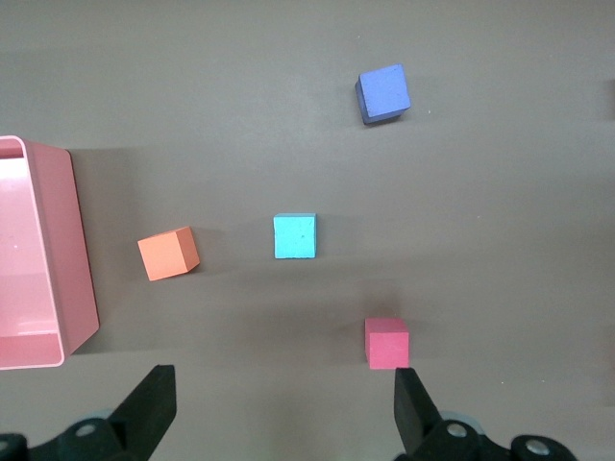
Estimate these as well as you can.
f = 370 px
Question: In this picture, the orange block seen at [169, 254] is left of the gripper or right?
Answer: left

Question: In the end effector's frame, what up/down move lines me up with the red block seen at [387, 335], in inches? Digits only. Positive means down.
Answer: 4.8

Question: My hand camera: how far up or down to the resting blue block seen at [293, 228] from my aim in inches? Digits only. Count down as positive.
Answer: -1.6

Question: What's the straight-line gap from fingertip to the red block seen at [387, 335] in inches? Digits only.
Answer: 16.4

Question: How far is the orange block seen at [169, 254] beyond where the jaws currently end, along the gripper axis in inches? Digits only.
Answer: 14.8

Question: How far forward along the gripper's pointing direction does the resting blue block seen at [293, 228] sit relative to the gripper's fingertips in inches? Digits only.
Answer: 14.5

